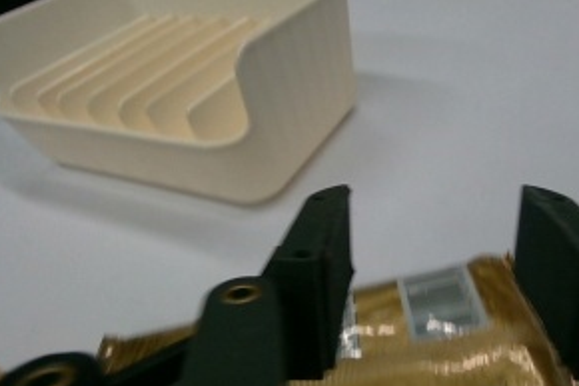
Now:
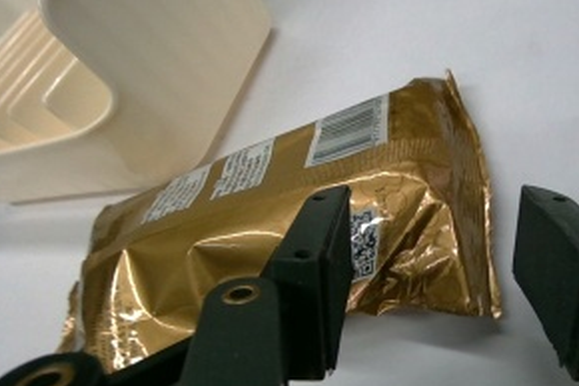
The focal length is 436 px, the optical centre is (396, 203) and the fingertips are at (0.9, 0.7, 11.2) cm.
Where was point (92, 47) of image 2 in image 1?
[251, 89]
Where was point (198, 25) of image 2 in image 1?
[315, 90]
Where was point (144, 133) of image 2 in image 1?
[252, 159]
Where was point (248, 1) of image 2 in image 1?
[347, 77]
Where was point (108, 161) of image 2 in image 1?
[212, 172]
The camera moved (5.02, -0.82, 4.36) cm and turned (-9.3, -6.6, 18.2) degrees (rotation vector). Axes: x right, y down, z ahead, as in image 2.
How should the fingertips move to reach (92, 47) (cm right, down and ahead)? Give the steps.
Same point in image 1: (251, 89)
Lens distortion: small
With the camera's turn undone = (251, 89) rotated by (9.3, 6.6, -18.2) degrees = (259, 61)
Disparity in x = 259 - 92 = 167 px
Pixels from centre = 259 - 396 = -137 px
Depth = (focal length * move right - pixels from centre * move ahead) / disparity = (436 * 5.02 - (-137) * 4.36) / 167 = (2188.72 - (-597.32)) / 167 = 2786.04 / 167 = 16.7 cm
Right of the camera ≈ -11.8 cm
Down from the camera ≈ -6.1 cm
Offset = (right, down, depth) - fingertips = (-11.8, -6.1, 16.7) - (0.9, 0.7, 11.2) = (-12.7, -6.8, 5.5) cm
Would closing now pinch that exact spot? no
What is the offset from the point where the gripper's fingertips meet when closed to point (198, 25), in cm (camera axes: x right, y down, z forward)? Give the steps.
Same point in image 1: (315, 90)
Lens distortion: small
With the camera's turn undone = (315, 90) rotated by (9.3, 6.6, -18.2) degrees = (319, 40)
Disparity in x = 319 - 198 = 121 px
Pixels from centre = 319 - 396 = -77 px
Depth = (focal length * move right - pixels from centre * move ahead) / disparity = (436 * 5.02 - (-77) * 4.36) / 121 = (2188.72 - (-335.72)) / 121 = 2524.44 / 121 = 20.9 cm
Right of the camera = (x - centre x) * depth / focal length = (198 - 396) * 20.9 / 436 = -9.5 cm
Down from the camera = (y - centre y) * depth / focal length = (25 - 203) * 20.9 / 436 = -8.5 cm
Offset = (right, down, depth) - fingertips = (-9.5, -8.5, 20.9) - (0.9, 0.7, 11.2) = (-10.4, -9.2, 9.7) cm
Would closing now pinch that exact spot? no
